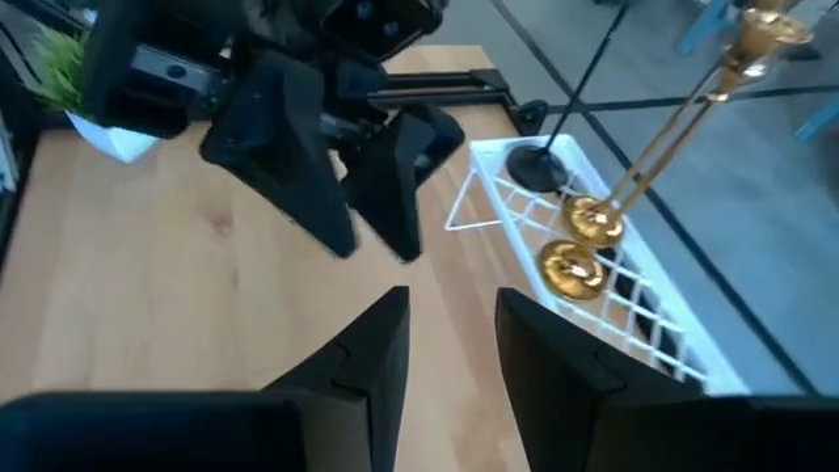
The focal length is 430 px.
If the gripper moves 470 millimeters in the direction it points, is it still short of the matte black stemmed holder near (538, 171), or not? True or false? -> False
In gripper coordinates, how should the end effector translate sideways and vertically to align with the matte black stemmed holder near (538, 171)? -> Shift 119 millimeters to the right and 43 millimeters down.
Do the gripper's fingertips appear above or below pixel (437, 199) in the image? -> The gripper's fingertips appear below pixel (437, 199) in the image.
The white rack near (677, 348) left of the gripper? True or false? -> False
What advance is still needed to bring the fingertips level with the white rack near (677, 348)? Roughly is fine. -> Close to 238 millimeters.
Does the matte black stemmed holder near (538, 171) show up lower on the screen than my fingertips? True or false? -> False.
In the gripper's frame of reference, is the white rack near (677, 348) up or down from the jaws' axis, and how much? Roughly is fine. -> Should be 184 millimeters down.
